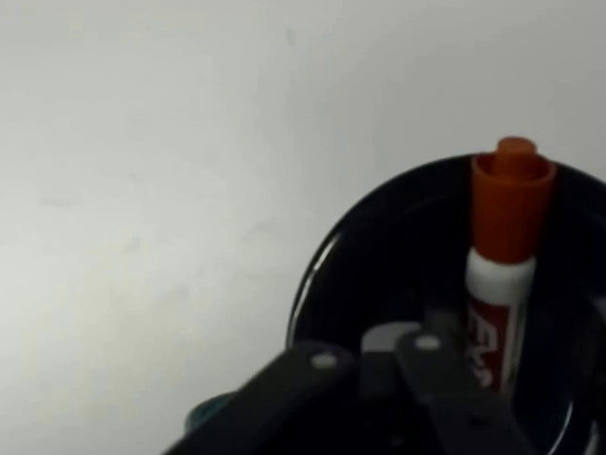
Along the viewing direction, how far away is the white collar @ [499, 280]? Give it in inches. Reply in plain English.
That's 6.6 in.
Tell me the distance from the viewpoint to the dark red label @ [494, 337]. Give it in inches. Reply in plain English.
About 6.9 in from the camera.
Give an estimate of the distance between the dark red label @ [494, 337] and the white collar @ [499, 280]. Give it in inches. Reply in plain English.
Straight line: 0.7 in.
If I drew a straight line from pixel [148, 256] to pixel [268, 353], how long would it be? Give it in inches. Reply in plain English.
~2.3 in
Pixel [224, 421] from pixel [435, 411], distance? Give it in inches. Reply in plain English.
About 1.2 in apart.
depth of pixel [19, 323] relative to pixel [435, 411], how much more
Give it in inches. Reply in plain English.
Around 6.7 in, I think.
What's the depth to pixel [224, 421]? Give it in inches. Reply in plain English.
About 4.1 in.
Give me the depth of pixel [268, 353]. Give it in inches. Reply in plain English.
About 10.1 in.
